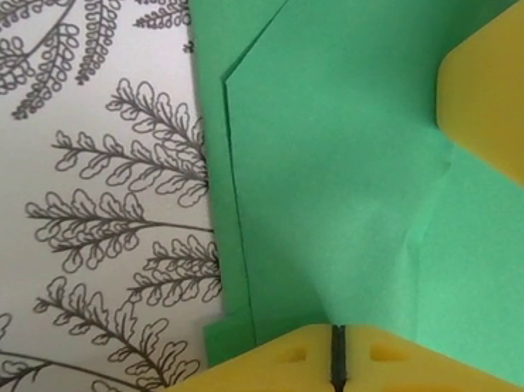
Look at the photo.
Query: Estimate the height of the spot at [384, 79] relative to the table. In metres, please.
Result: Its height is 0.000 m.
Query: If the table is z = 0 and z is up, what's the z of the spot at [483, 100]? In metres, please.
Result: Its height is 0.020 m.
